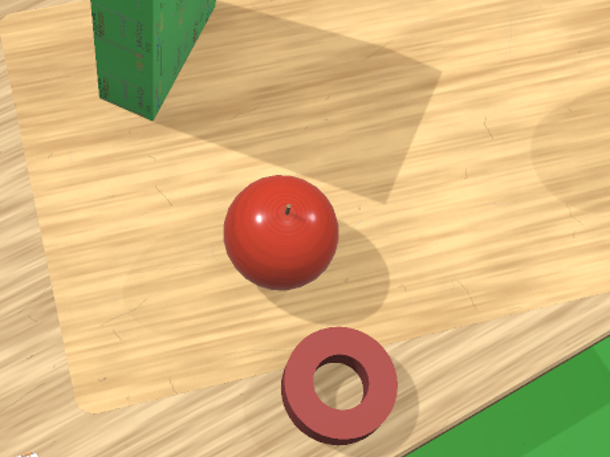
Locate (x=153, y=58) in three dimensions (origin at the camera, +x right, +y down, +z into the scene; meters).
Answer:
(-0.086, -0.096, 0.634)

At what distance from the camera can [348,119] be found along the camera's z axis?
72.6 centimetres

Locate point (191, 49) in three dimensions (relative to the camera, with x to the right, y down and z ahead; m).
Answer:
(-0.074, -0.116, 0.728)

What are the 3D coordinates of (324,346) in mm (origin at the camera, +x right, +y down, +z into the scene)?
(11, 68, 650)

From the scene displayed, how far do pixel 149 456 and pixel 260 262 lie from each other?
4.95 inches

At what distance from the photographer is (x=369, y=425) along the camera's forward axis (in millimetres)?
636

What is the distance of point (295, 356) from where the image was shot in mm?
645

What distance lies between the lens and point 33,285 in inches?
26.00

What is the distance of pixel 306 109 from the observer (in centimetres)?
72.5

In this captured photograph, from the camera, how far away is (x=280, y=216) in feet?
2.062

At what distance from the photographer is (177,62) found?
702 mm

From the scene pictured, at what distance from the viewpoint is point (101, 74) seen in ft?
2.225

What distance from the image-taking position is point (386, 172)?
716 mm
